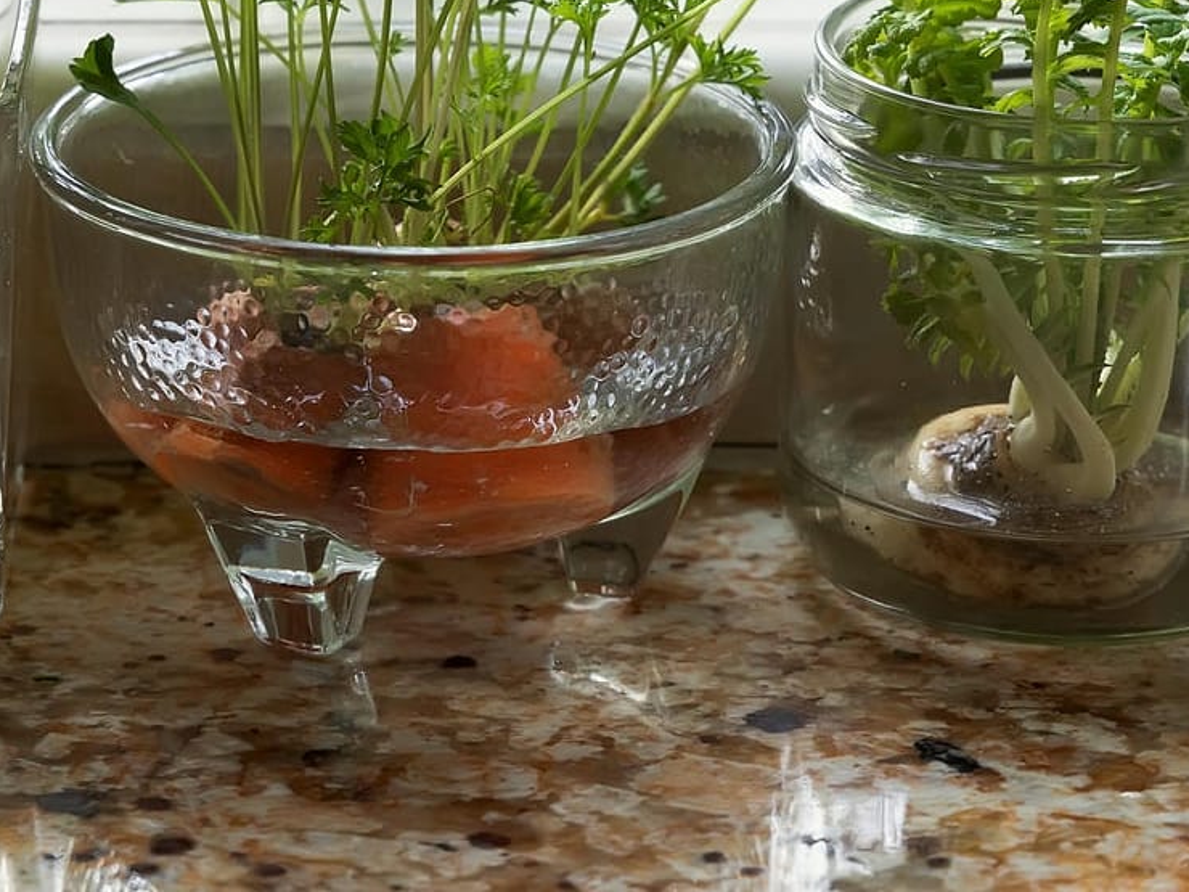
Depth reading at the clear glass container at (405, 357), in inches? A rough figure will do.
24
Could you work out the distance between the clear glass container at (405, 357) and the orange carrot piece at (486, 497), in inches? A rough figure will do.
1
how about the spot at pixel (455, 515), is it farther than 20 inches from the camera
yep
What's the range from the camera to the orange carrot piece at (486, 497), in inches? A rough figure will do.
24
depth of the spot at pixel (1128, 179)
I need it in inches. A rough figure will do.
24
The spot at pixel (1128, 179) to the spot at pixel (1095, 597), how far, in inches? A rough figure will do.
3
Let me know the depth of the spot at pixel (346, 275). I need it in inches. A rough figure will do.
24
